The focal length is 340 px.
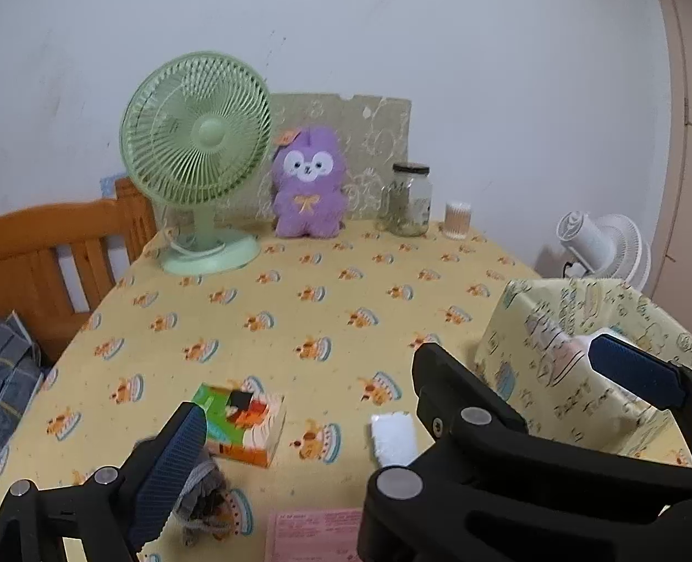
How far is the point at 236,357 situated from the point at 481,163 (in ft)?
2.290

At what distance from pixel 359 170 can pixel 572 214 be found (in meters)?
0.533

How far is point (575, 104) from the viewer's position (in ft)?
2.241

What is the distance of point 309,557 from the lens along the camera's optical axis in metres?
0.139

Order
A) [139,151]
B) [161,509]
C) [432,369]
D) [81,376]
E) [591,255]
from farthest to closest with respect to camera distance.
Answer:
[591,255]
[139,151]
[81,376]
[432,369]
[161,509]

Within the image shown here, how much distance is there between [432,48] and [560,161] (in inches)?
17.95

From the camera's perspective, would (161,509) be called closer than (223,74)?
Yes

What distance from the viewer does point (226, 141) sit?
15.20 inches

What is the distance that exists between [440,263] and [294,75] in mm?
462

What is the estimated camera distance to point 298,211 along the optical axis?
0.600 meters

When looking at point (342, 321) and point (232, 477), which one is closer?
point (232, 477)

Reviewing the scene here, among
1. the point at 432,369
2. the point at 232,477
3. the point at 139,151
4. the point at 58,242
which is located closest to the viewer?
the point at 432,369

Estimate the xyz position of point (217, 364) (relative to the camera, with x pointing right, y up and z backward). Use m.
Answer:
(-0.123, -0.078, -0.301)

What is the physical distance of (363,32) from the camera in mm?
564

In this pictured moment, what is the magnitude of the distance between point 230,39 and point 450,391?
723 millimetres

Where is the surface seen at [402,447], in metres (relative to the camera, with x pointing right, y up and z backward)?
(0.040, -0.111, -0.206)

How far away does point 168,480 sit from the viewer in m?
0.071

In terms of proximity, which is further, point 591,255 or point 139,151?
point 591,255

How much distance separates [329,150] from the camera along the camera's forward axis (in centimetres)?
61.3

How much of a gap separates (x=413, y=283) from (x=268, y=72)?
49.8 cm

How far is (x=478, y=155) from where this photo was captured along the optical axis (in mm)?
721

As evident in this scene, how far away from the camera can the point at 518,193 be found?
0.778 meters

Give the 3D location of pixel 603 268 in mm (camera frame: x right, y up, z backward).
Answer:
(648, 51, -670)
